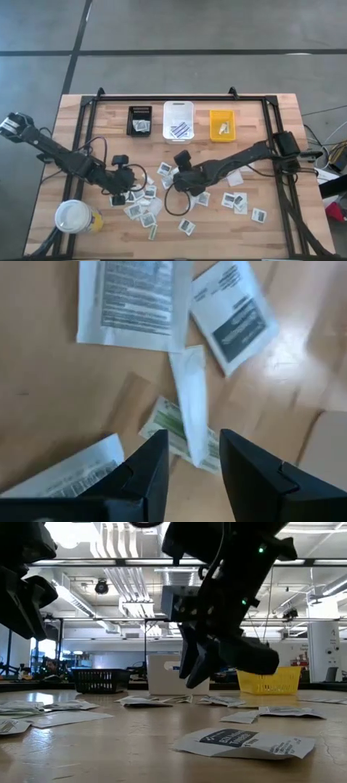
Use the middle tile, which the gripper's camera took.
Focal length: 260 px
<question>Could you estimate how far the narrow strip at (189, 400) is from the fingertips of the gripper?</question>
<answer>approximately 0.032 meters</answer>
